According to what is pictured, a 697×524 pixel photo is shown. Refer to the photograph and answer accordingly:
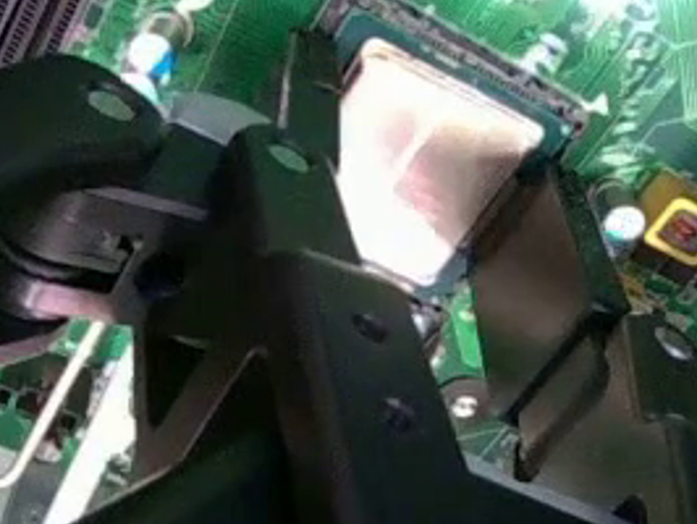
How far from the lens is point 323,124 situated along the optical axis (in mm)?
129

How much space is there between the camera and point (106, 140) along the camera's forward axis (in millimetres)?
106

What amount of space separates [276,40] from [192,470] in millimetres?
84

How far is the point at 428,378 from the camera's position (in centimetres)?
9.0

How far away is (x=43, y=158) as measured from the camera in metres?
0.099

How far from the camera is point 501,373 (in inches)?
5.64

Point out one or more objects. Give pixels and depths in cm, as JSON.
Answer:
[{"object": "chip", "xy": [431, 158], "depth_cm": 15.3}]

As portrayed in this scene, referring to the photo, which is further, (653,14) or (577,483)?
(653,14)

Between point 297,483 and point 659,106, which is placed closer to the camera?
point 297,483

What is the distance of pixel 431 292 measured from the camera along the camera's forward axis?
0.552ft

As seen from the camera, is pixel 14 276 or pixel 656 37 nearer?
pixel 14 276

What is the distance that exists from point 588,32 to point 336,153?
47 mm

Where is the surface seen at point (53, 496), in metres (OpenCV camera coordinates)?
(-0.052, 0.041, 0.184)

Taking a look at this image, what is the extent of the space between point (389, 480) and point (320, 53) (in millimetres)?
79

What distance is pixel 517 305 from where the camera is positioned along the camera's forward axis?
146 millimetres

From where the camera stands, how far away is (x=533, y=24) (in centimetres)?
14.7

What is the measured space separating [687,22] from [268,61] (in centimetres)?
6.1

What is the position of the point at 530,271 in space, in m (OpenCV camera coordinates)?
(0.026, 0.001, 0.147)
